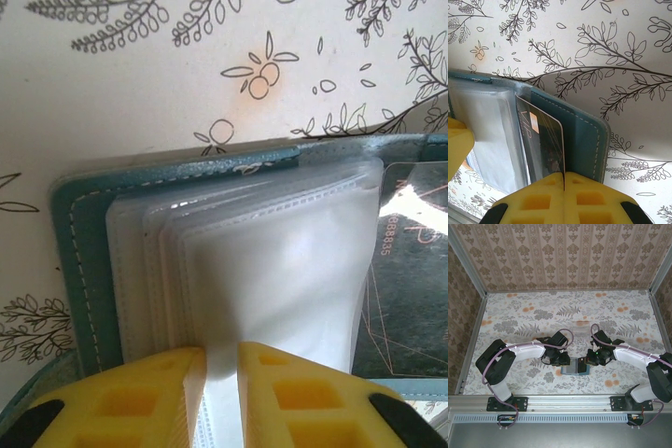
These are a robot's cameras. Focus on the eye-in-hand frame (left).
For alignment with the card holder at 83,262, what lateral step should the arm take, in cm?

Left by 2.7 centimeters.

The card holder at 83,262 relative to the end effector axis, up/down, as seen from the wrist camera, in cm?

Up by 3.2 centimeters.

